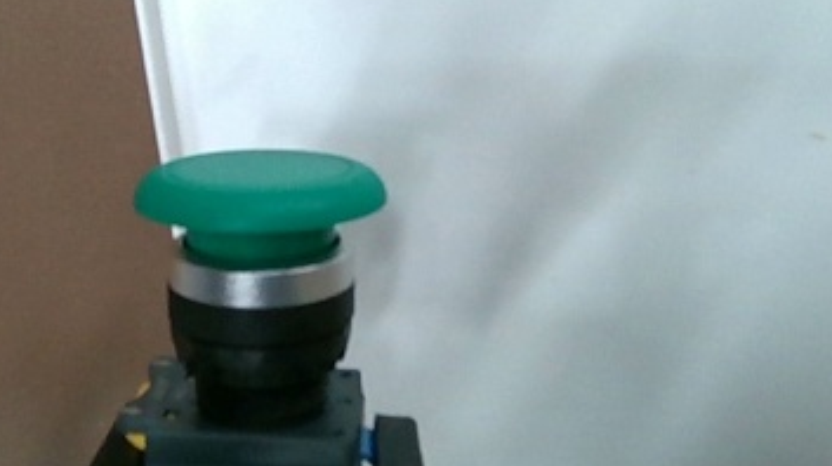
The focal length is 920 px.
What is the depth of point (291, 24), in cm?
24.0
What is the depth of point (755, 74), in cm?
22.7
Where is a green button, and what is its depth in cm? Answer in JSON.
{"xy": [258, 208], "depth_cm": 14.4}
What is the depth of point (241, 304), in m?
0.142
